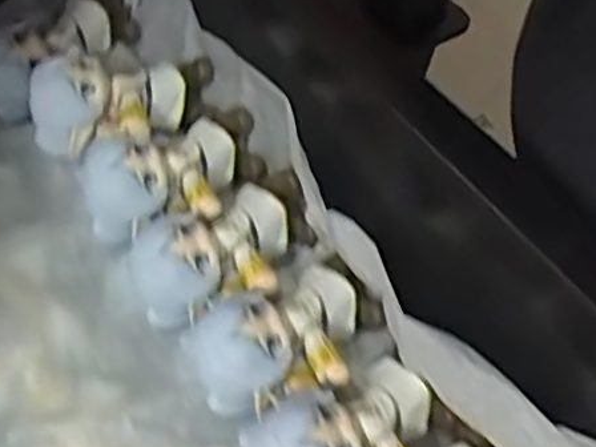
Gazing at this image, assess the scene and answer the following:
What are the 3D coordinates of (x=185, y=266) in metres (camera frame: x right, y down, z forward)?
(-0.032, 0.012, 0.219)

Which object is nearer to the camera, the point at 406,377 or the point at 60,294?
the point at 406,377

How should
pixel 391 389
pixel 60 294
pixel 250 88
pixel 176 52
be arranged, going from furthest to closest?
1. pixel 176 52
2. pixel 250 88
3. pixel 60 294
4. pixel 391 389

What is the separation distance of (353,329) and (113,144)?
0.09 m

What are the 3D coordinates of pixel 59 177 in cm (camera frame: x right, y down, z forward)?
(-8.1, -1.6, 26.0)

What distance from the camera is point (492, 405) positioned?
200mm

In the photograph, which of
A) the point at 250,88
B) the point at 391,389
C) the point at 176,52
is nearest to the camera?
the point at 391,389

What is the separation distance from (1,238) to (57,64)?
2.31 inches

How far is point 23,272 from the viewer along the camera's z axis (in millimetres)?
238

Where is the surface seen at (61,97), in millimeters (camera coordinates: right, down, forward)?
(-76, -40, 248)

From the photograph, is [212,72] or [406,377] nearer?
[406,377]

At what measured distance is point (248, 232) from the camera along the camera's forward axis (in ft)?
0.77

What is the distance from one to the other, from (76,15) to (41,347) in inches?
4.95

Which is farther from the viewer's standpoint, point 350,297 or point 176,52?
point 176,52

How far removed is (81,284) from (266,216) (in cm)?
6.2

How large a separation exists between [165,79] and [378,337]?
11.4 cm

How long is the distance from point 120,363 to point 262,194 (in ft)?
0.22

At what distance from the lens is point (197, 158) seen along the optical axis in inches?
9.72

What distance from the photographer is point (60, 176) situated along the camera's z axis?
26.0cm

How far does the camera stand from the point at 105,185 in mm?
232

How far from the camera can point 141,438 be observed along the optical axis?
20.7 cm

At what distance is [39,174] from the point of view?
0.26 metres

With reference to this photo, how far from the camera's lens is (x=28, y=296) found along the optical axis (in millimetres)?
235
